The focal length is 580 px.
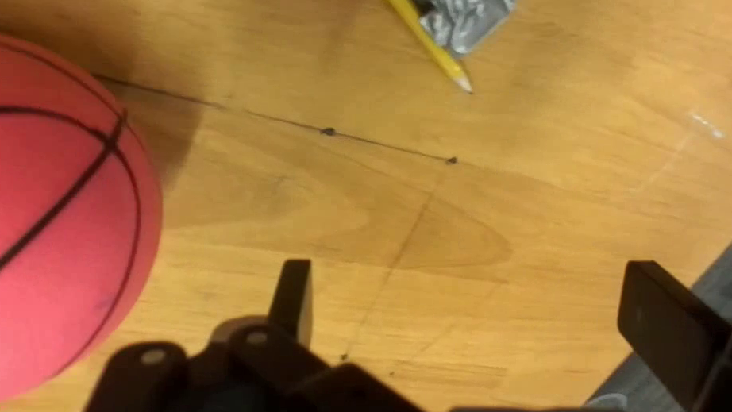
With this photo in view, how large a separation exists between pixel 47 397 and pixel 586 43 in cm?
35.0

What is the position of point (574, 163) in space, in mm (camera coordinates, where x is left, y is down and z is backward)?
(-113, -23, -318)

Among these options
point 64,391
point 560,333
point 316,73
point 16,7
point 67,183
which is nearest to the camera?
point 67,183

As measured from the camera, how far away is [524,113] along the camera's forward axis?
0.291 metres

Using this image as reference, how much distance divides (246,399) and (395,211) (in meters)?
0.205

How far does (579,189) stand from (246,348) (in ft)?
0.874

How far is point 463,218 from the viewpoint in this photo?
32.6 centimetres

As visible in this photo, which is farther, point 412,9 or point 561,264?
point 561,264

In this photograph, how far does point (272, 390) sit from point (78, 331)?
11.4 cm

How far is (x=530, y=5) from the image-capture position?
10.08 inches

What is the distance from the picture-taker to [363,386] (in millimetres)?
92

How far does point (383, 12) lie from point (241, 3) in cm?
5.8

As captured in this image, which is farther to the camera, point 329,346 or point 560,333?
point 560,333

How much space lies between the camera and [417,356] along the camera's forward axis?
1.291ft

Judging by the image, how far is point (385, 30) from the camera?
9.75 inches

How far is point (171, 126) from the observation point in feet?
0.829

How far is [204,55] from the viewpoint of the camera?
23.7 centimetres

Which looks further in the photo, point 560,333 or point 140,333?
point 560,333

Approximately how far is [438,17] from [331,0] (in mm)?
44

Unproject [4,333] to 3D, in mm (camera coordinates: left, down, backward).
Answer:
(104, 37, -167)

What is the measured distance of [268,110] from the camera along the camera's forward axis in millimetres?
258

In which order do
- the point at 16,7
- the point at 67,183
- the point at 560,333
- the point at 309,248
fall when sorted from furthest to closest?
the point at 560,333 > the point at 309,248 > the point at 16,7 > the point at 67,183

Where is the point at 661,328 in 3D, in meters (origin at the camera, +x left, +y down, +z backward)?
(-0.071, 0.030, -0.142)
